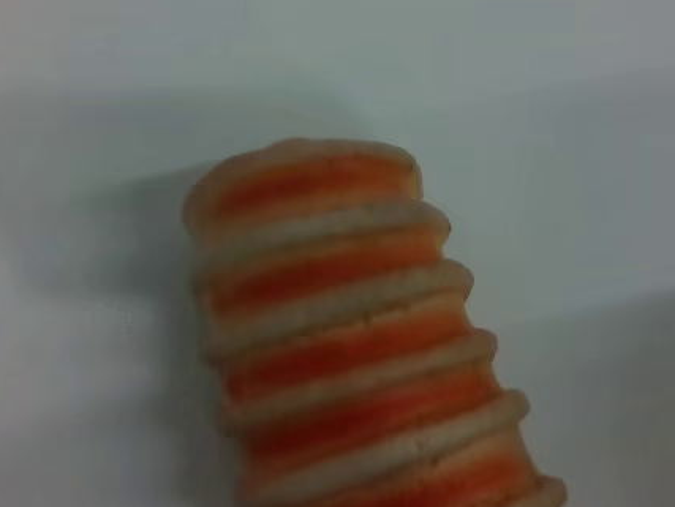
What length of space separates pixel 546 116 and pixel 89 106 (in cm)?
13.8

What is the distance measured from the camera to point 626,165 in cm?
29.9

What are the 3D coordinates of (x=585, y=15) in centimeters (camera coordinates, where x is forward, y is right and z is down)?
(31.1, 7.8, -7.6)

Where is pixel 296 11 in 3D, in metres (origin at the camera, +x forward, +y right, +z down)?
(0.297, -0.013, -0.075)

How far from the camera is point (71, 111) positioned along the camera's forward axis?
0.279 metres

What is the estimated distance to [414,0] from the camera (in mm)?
304

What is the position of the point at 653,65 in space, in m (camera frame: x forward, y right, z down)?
(0.310, 0.098, -0.059)

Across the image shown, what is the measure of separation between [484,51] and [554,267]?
7.1 cm

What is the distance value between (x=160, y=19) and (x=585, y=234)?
143 mm

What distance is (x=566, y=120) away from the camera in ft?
0.986

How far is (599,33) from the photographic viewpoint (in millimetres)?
310

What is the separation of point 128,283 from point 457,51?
0.407 feet

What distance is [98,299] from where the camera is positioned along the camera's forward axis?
0.266m

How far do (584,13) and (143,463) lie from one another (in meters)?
0.193

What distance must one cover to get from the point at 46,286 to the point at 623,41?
0.632 ft

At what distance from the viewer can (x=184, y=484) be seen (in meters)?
0.257

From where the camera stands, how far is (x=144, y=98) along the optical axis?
11.13 inches

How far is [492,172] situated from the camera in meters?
0.292
